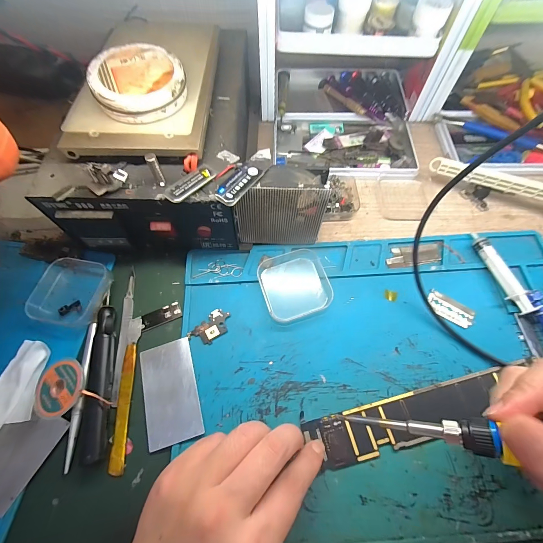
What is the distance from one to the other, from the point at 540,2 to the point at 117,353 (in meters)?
0.539

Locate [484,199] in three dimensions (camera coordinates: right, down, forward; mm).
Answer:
(254, -86, 332)

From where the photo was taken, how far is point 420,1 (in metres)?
0.286

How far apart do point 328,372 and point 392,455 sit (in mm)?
75

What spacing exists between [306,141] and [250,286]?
0.219 meters

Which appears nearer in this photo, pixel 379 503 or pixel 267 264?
pixel 379 503

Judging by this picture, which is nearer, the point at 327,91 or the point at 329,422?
the point at 329,422

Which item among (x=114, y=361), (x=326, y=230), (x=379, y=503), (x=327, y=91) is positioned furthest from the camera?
(x=327, y=91)

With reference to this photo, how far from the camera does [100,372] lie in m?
0.233

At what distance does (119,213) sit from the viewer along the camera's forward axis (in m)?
0.232

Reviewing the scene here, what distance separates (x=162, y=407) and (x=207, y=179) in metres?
0.192

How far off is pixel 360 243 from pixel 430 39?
9.38 inches

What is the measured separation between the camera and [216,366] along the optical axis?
24.8 cm

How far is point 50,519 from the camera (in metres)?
0.202

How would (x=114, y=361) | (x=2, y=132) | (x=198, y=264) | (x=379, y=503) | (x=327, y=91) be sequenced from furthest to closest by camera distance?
(x=327, y=91), (x=198, y=264), (x=114, y=361), (x=379, y=503), (x=2, y=132)

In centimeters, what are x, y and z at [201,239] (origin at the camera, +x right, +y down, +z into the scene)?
(-6.8, -3.1, 27.2)

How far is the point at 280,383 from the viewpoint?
24.2cm

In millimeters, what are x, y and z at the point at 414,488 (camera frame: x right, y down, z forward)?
(107, 161, 207)

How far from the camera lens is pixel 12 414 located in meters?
0.226

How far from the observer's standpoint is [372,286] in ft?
0.915

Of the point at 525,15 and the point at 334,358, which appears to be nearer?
the point at 334,358

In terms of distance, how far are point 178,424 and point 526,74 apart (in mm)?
585

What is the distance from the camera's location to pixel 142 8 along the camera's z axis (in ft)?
1.152
